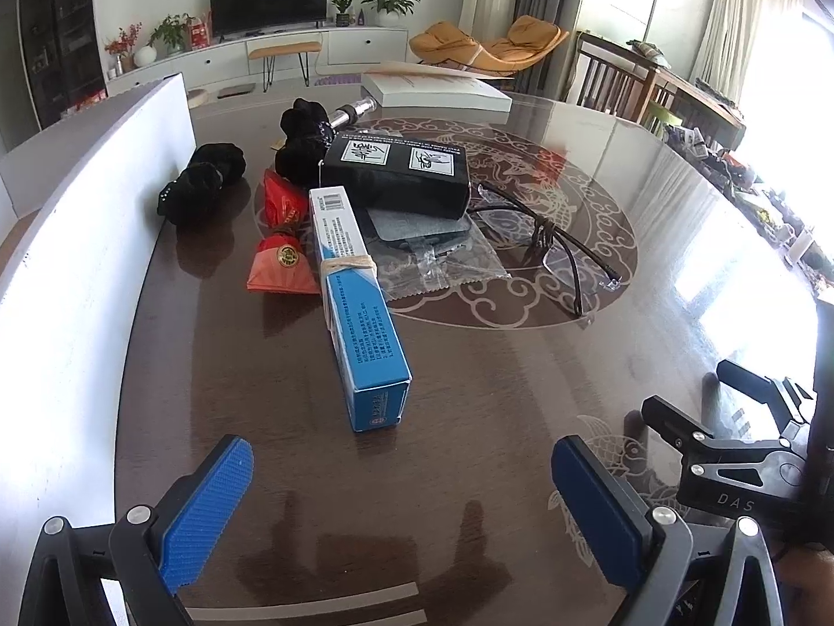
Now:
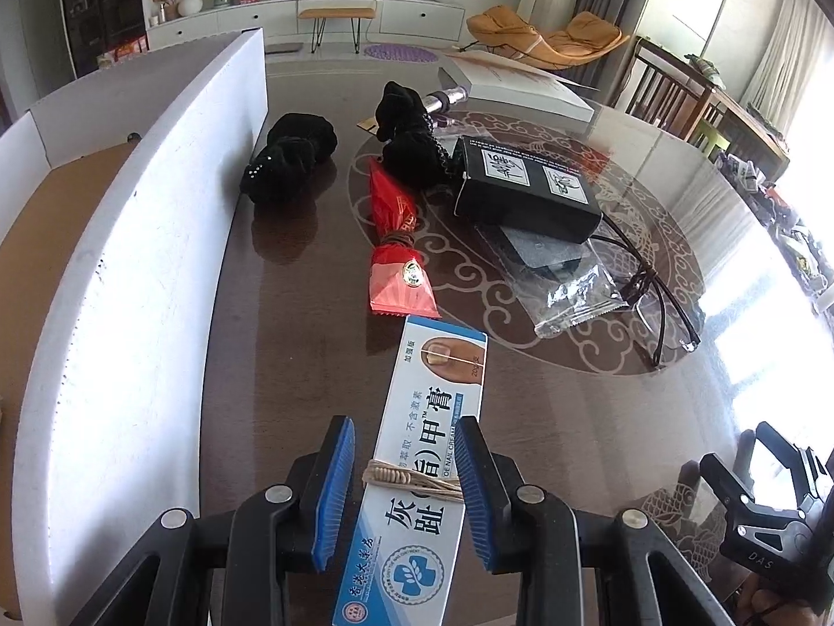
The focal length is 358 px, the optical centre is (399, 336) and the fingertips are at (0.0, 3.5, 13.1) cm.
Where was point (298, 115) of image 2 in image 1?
[212, 145]
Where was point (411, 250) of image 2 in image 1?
[289, 238]
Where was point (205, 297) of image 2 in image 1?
[126, 301]
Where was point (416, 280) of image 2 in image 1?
[291, 261]
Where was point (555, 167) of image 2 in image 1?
[428, 147]
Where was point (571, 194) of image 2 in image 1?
[434, 168]
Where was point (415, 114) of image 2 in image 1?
[310, 123]
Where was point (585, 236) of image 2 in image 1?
[462, 208]
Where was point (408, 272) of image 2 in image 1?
[283, 255]
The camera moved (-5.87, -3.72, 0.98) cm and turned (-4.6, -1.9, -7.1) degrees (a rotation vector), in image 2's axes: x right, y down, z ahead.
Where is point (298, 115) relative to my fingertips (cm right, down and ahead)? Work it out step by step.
Same point in image 1: (212, 145)
Lens distortion: too large to triangulate
Depth ≈ 24.3 cm
Right of the camera ≈ -8.2 cm
Down from the camera ≈ -18.1 cm
Offset = (right, down, depth) − fingertips = (-8.2, -18.1, 24.3) − (0.0, 3.5, 13.1) = (-8.2, -21.6, 11.2) cm
If I closed now, would that point be between the fingertips? no
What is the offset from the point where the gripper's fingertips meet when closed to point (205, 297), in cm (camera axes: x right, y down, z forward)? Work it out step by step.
Same point in image 1: (126, 301)
Lens distortion: too large to triangulate
Depth ≈ 17.2 cm
Right of the camera ≈ -10.4 cm
Down from the camera ≈ -2.1 cm
Offset = (right, down, depth) − fingertips = (-10.4, -2.1, 17.2) − (0.0, 3.5, 13.1) = (-10.4, -5.6, 4.1) cm
If I closed now, would that point be between the fingertips? no
